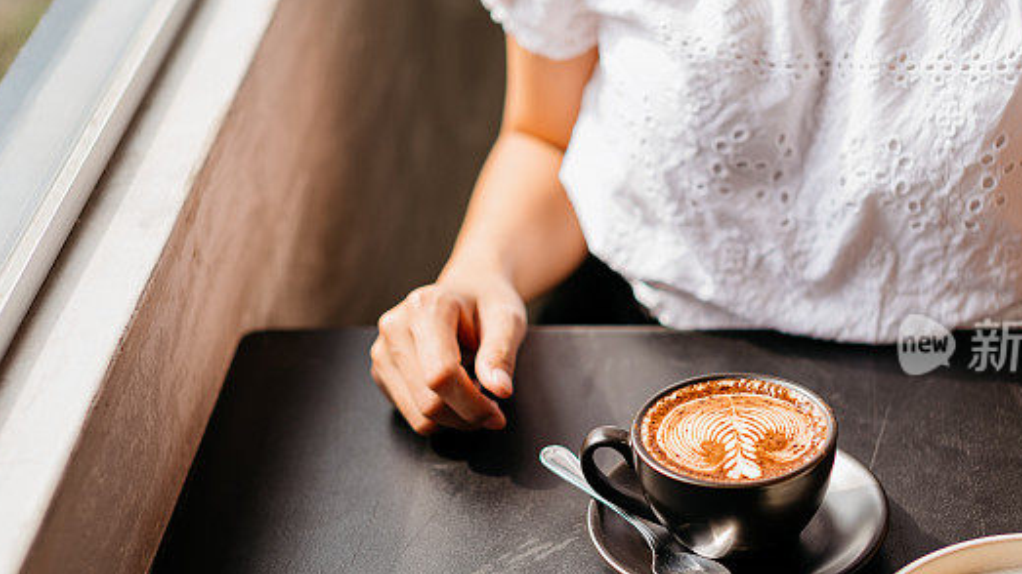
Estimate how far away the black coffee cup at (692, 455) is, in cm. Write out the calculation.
Edges: (578, 457), (835, 457)
True size ≈ 17.5 cm
Size in pixels = 835 - 578 = 257 px
Focal length ≈ 1260 px
Distance = focal length * true size / size in pixels = 1260 * 17.5 / 257 = 85.8 cm
